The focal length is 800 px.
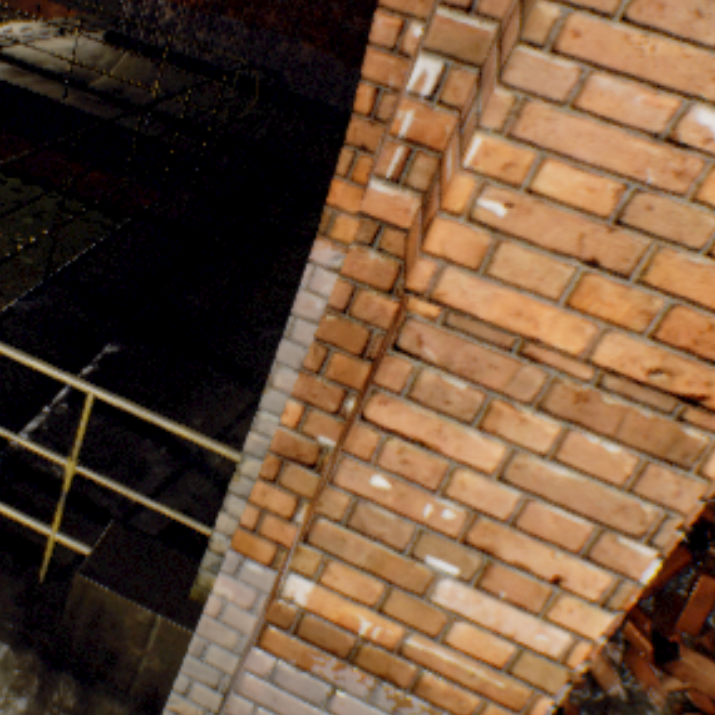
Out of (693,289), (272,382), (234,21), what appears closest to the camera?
(693,289)

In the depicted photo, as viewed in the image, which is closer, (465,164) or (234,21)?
(465,164)

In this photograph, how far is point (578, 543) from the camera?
6.21 ft

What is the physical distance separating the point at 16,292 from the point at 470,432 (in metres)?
11.0

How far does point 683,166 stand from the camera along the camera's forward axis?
1.44 metres

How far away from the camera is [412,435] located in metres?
1.84

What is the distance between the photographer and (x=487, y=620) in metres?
2.02

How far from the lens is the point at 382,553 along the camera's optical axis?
198 centimetres

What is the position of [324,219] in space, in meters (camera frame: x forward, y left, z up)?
(2.34, 0.11, 0.41)

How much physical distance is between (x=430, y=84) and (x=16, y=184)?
34.0 feet

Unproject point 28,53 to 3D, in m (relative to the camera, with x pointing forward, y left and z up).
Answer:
(10.92, 4.90, 4.57)

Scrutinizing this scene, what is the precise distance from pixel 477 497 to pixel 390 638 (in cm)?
47

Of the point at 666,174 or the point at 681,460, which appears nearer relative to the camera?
the point at 666,174

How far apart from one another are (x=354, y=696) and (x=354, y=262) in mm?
1103

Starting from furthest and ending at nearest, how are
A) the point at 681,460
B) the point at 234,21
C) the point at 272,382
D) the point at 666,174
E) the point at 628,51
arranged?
the point at 234,21 → the point at 272,382 → the point at 681,460 → the point at 666,174 → the point at 628,51

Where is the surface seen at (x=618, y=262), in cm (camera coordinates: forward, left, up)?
(156, -44, 18)

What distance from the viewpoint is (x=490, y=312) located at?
5.44 ft

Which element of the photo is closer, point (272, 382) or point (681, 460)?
point (681, 460)

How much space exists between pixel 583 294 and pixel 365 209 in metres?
0.53

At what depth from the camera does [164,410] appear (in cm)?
491

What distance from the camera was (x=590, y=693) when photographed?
403 cm

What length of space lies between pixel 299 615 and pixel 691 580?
2.73 metres

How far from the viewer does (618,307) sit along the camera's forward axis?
1609 millimetres
